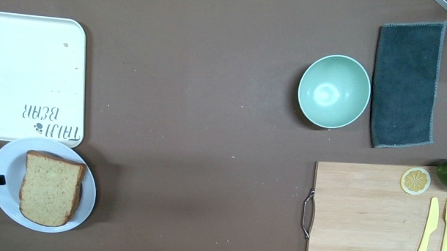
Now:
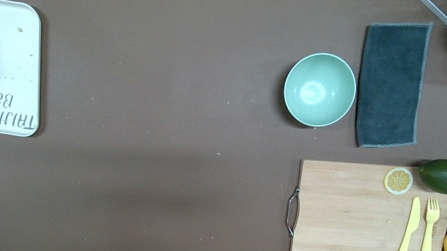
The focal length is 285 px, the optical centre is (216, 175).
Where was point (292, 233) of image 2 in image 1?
[307, 235]
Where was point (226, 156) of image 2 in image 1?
[241, 159]
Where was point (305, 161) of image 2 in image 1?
[320, 163]
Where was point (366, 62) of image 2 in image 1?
[380, 63]
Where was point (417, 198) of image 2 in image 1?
[435, 198]
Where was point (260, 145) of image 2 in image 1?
[274, 147]
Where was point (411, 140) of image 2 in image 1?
[427, 140]
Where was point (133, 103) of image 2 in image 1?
[148, 109]
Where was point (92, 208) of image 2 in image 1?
[109, 213]
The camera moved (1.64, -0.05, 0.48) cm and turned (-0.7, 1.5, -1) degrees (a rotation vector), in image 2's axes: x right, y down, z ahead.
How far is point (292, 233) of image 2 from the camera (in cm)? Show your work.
In image 1: (307, 235)
Lens distortion: small
Corrected for the turn = (307, 235) rotated by (0.7, -1.5, 1) degrees = (298, 232)
Parallax in x = 298 - 292 = 6 px, too small to triangulate
Estimated depth: about 62.8 cm
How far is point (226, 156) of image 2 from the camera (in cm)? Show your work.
In image 1: (241, 159)
Lens distortion: small
Corrected for the turn = (241, 159) rotated by (0.7, -1.5, 1) degrees = (234, 156)
Parallax in x = 234 - 226 = 8 px, too small to triangulate
Estimated depth: about 60.9 cm
